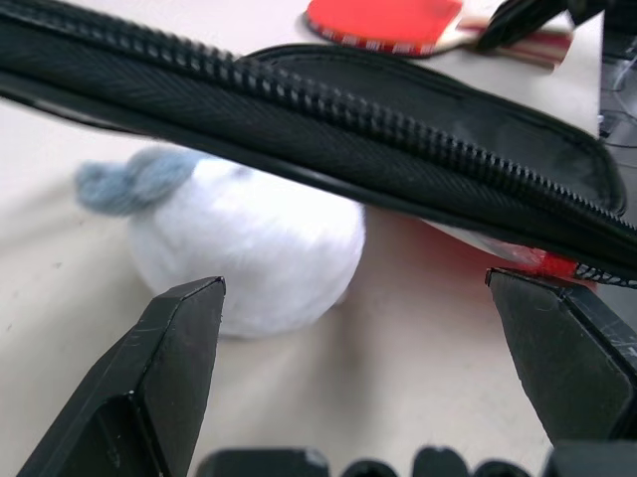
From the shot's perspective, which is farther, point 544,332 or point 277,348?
point 277,348

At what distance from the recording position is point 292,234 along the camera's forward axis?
114mm

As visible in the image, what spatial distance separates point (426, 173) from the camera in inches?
2.83

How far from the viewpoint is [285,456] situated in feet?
0.171

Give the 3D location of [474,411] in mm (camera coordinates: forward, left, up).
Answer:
(143, -58, -63)

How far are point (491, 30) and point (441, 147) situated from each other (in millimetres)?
346

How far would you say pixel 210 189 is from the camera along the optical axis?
11.0 cm

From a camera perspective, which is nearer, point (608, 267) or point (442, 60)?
point (608, 267)

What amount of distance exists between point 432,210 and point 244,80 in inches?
1.62

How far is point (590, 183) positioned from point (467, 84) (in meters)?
0.137

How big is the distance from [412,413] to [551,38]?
35.5 cm

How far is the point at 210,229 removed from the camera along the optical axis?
0.109 m

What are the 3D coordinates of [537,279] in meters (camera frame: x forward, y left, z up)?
(0.085, -0.048, -0.008)

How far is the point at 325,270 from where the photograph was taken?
0.124m

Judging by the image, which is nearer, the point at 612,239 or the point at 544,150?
the point at 612,239

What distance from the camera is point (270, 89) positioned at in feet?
0.212

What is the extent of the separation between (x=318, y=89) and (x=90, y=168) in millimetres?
75

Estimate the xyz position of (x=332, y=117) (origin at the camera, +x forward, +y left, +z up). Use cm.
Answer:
(6.7, -0.3, 2.2)

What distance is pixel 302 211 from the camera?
11.7cm

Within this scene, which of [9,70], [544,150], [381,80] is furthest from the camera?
[381,80]

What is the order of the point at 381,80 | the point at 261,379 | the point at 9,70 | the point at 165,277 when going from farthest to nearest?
1. the point at 381,80
2. the point at 261,379
3. the point at 165,277
4. the point at 9,70

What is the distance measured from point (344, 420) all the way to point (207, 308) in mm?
75

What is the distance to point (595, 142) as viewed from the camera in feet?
0.778
